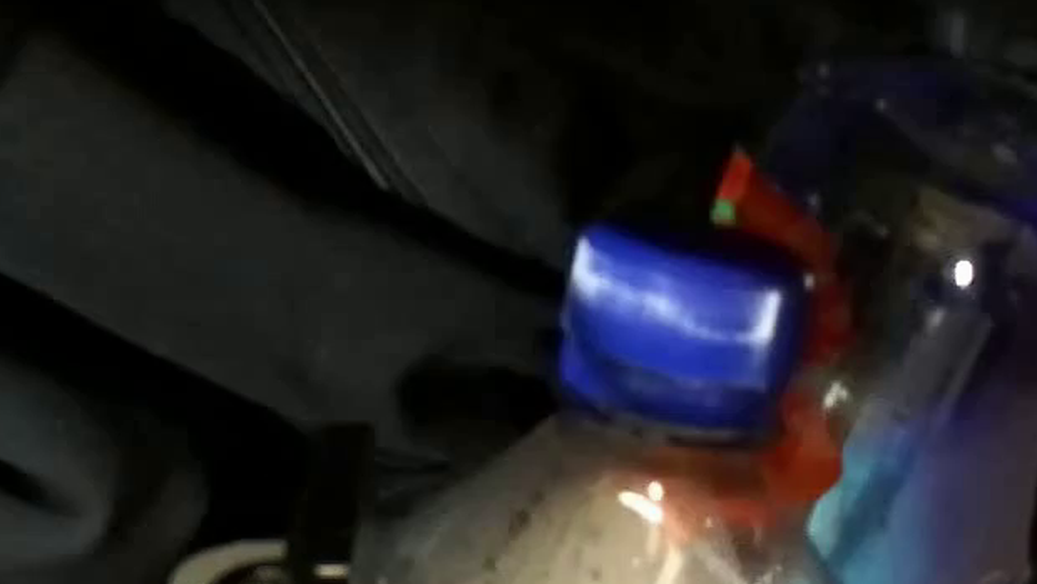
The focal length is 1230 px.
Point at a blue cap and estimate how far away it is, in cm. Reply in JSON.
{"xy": [686, 305], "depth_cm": 15.6}
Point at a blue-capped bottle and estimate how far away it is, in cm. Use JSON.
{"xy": [611, 559], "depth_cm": 15.8}
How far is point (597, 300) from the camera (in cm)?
15.9
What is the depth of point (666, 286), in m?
0.16
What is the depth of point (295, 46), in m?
0.17
